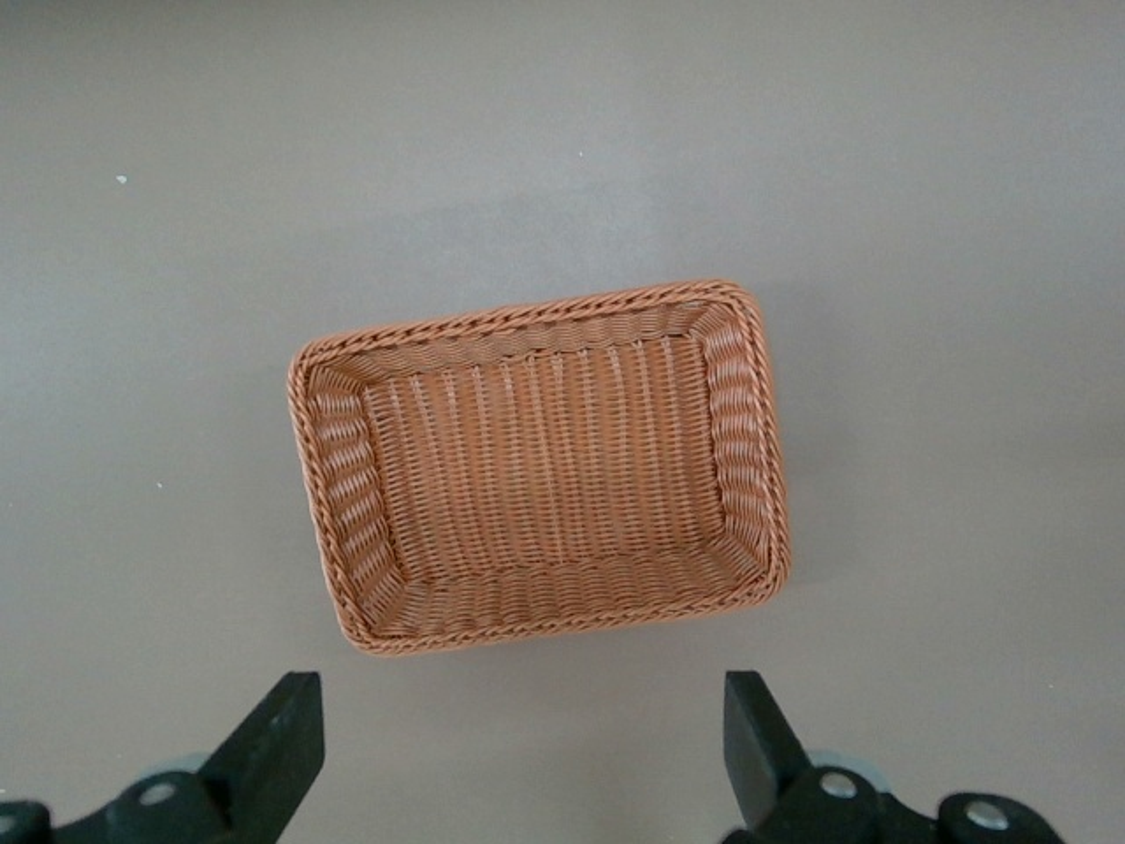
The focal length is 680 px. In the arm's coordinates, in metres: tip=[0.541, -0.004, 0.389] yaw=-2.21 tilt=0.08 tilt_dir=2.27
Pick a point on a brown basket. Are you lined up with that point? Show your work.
Brown basket: at (556, 466)
Where the gripper would land: (564, 428)
Error right in the picture ≈ -0.007 m
Error up in the picture ≈ -0.031 m
Picture right, in the arm's axes = (cos(yaw), sin(yaw)) = (cos(-2.21), sin(-2.21)) = (-0.597, -0.803)
Picture up, in the arm's axes = (-sin(yaw), cos(yaw)) = (0.803, -0.597)
Move = error right × picture right + error up × picture up = -0.007 × (-0.597, -0.803) + (-0.031) × (0.803, -0.597) = (-0.021, 0.024) m
New position = tip + move = (0.541, -0.004) + (-0.021, 0.024) = (0.520, 0.020) m
Length of the move = √((-0.021)² + 0.024²) = 0.032 m
Lined up (within 0.02 m)? 0.032 ≥ 0.02, so no
